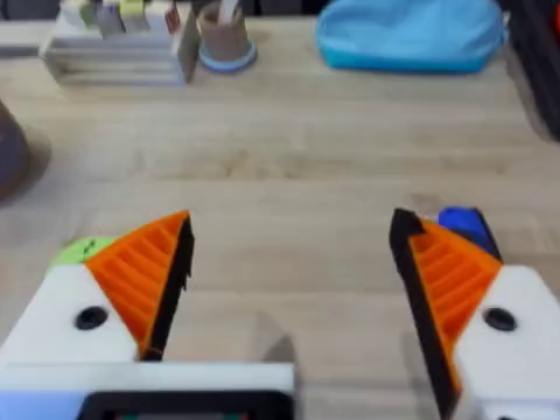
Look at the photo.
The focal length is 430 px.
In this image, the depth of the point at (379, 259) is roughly 16.9 in.
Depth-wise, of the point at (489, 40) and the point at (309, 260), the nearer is the point at (309, 260).
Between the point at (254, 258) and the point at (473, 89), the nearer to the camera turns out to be the point at (254, 258).
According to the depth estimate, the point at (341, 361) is 15.0 in from the camera.
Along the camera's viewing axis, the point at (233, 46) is 22.1 in out.
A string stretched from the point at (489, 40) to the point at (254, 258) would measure 15.8 in.
